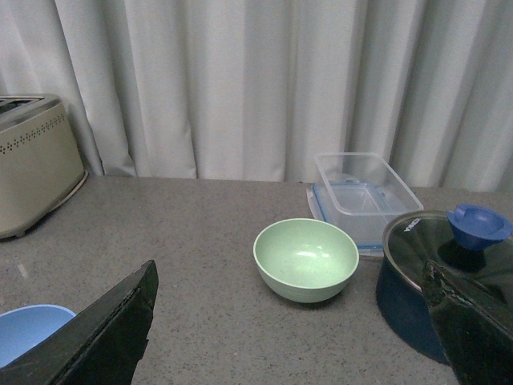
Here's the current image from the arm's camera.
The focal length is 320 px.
**Question:** Robot self-check: advance 10 centimeters in gripper direction; still short of the blue knob at pixel <478, 222>? (yes/no)
**Answer:** yes

**Question:** Left or right: which way must the jaws travel to line up with the blue knob at pixel <478, 222>?
**Answer:** right

